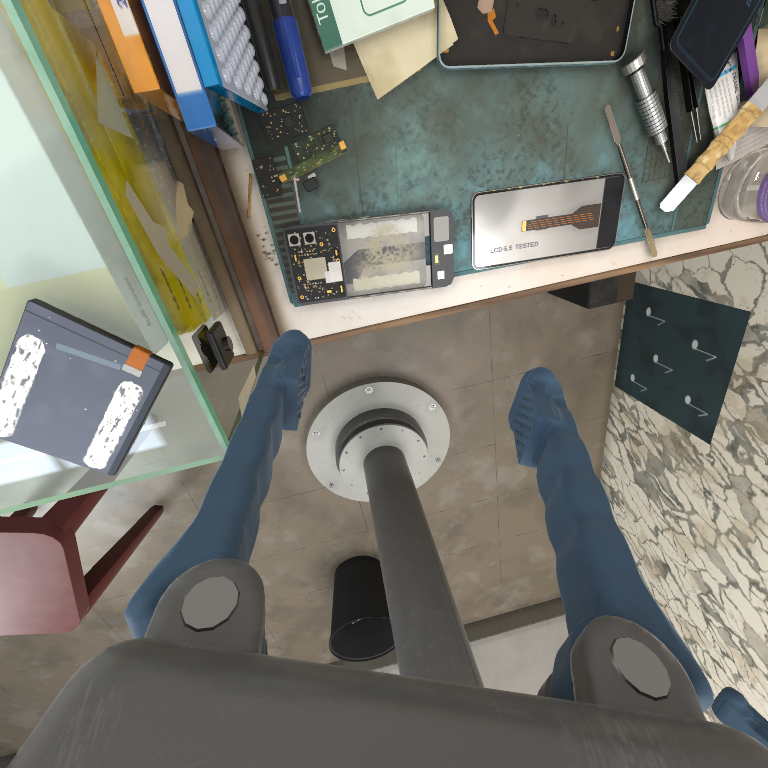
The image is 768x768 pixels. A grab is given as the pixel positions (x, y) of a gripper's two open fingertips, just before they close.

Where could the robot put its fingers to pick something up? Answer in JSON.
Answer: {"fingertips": [[364, 302], [377, 207]]}

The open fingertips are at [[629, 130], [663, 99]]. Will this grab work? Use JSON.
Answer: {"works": true}

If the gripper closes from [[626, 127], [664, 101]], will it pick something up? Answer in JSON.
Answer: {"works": true}

